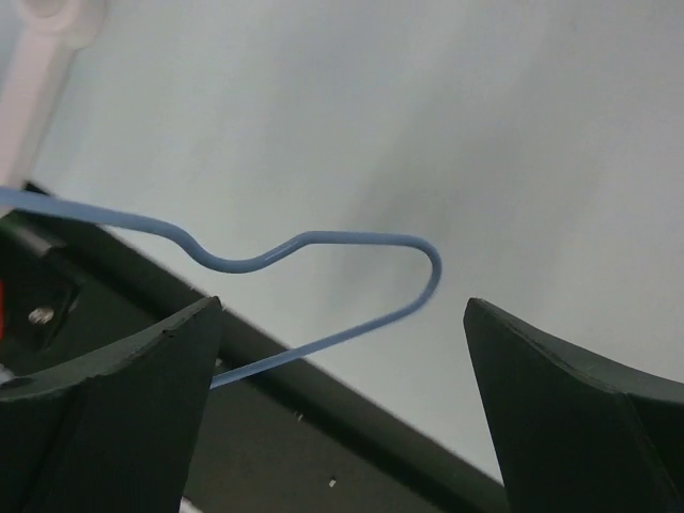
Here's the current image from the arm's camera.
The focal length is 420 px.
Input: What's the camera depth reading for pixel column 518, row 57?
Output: 0.282 m
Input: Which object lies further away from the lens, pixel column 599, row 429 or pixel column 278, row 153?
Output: pixel column 278, row 153
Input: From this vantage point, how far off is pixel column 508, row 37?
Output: 0.283 m
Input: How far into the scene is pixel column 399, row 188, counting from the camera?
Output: 0.302 m
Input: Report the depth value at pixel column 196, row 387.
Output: 0.122 m
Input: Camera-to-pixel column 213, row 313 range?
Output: 0.138 m
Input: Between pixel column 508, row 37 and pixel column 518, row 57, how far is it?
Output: 0.015 m
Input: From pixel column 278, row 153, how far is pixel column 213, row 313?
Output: 0.202 m
